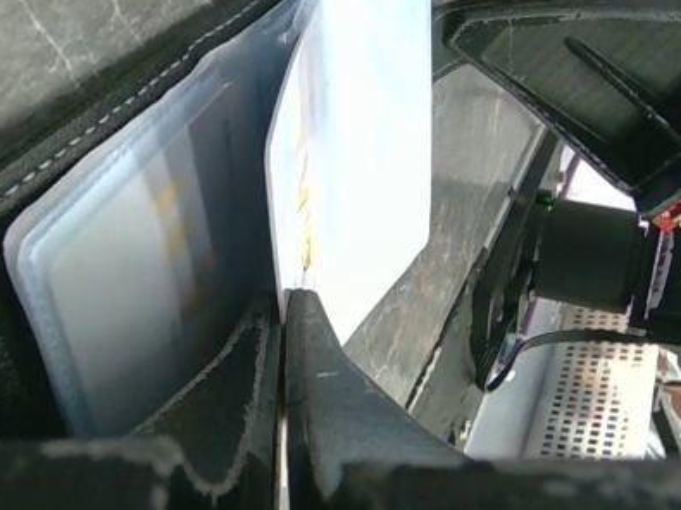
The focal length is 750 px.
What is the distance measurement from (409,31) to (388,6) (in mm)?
15

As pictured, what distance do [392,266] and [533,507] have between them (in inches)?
6.98

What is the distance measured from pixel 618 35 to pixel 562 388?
0.643m

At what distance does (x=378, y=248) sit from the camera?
19.8cm

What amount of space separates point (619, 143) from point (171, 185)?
179mm

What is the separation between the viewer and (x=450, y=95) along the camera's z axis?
0.271 meters

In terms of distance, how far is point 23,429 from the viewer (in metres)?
0.093

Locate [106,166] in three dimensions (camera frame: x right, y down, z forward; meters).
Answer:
(-0.032, -0.012, 0.098)

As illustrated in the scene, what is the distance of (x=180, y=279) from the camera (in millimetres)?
119

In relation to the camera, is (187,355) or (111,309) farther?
(187,355)

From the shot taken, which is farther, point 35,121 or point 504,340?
point 504,340

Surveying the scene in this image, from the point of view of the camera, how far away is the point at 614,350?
0.837 m

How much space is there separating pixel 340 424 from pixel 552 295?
1.282ft

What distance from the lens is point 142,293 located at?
0.361ft

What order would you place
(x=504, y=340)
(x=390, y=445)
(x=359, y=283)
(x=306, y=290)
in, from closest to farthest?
(x=390, y=445), (x=306, y=290), (x=359, y=283), (x=504, y=340)

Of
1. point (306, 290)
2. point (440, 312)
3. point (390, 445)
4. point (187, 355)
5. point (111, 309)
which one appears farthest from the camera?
point (440, 312)

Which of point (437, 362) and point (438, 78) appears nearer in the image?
point (438, 78)

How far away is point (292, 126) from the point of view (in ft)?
0.452

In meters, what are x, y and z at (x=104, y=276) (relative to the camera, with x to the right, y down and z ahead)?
(-0.033, 0.003, 0.101)

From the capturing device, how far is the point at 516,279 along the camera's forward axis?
429mm

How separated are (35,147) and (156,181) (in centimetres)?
2.2

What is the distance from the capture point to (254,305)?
0.133m

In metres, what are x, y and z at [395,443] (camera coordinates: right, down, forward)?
(0.006, 0.019, 0.078)
